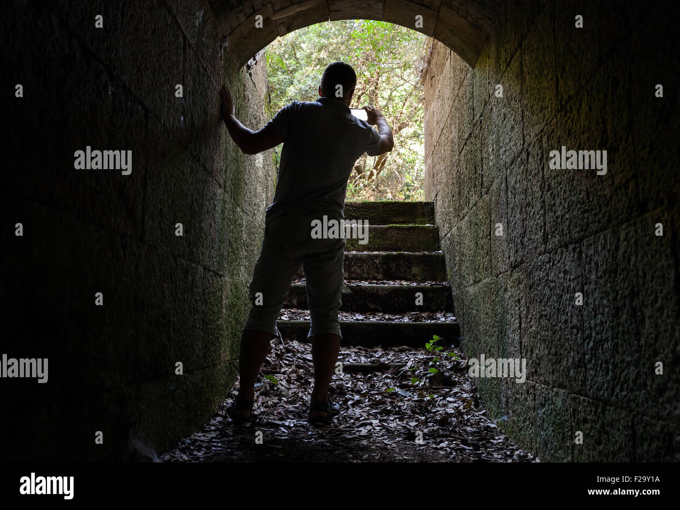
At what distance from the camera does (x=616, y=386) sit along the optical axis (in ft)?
4.50

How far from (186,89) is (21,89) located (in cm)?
128

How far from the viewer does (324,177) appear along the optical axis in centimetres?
268

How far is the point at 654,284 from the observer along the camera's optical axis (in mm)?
1177

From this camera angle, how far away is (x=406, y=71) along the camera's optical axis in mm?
10830

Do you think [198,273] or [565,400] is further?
[198,273]

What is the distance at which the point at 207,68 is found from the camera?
2.58 m

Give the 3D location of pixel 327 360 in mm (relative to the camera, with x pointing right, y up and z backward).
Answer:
(-67, -578, -2664)

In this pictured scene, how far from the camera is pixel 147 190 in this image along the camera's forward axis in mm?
1785

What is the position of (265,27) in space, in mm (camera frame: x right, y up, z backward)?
(-486, 1491, -3185)

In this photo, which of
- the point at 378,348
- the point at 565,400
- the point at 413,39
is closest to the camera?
the point at 565,400

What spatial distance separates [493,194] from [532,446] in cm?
137

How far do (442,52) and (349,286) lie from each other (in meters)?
2.55

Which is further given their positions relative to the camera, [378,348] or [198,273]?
[378,348]

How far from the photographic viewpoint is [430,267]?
4.88m

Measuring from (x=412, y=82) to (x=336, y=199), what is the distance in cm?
908

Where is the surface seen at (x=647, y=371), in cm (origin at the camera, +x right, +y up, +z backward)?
(77, -29, -121)

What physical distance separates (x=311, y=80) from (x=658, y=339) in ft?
32.8

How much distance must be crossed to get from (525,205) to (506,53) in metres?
0.91

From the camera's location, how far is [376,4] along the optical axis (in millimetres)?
3336

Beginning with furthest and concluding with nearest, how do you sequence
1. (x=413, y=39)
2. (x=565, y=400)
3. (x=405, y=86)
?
(x=405, y=86) > (x=413, y=39) > (x=565, y=400)

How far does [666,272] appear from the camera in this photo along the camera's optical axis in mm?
1126

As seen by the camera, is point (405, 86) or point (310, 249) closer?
point (310, 249)
